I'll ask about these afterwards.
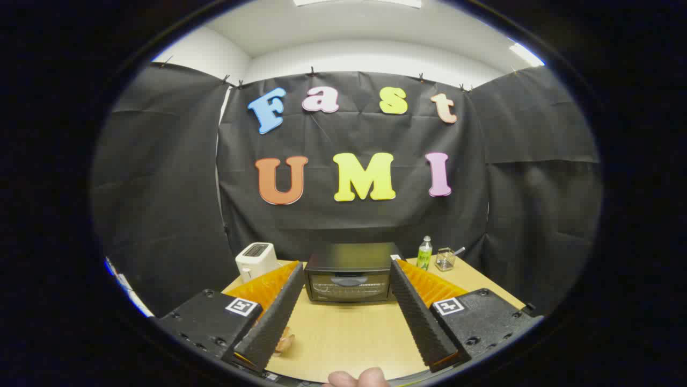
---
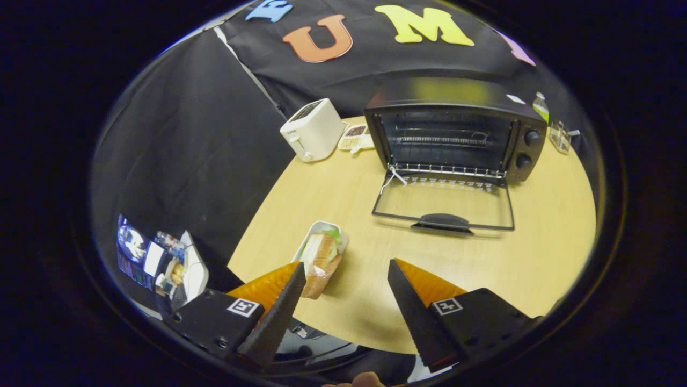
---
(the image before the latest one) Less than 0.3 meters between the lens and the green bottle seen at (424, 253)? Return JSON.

{"estimate": false}

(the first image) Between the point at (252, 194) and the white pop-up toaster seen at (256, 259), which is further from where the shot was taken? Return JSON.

{"estimate": "point at (252, 194)"}

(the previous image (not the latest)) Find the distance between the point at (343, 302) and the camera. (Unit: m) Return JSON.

{"estimate_m": 0.515}

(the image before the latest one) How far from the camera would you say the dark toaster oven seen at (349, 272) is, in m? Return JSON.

{"estimate_m": 0.479}

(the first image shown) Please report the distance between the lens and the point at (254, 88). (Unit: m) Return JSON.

{"estimate_m": 0.839}

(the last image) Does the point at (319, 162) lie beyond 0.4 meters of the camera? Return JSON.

{"estimate": true}

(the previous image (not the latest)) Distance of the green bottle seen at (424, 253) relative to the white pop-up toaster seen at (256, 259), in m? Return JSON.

{"estimate_m": 0.694}

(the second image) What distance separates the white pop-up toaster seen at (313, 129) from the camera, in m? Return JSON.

{"estimate_m": 0.442}

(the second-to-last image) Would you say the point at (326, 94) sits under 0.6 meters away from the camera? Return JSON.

{"estimate": false}

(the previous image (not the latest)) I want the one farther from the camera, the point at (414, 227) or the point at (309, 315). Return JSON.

{"estimate": "point at (414, 227)"}

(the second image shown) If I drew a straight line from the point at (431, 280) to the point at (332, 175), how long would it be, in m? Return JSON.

{"estimate_m": 0.423}

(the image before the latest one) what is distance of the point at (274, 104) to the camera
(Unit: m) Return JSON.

{"estimate_m": 0.866}

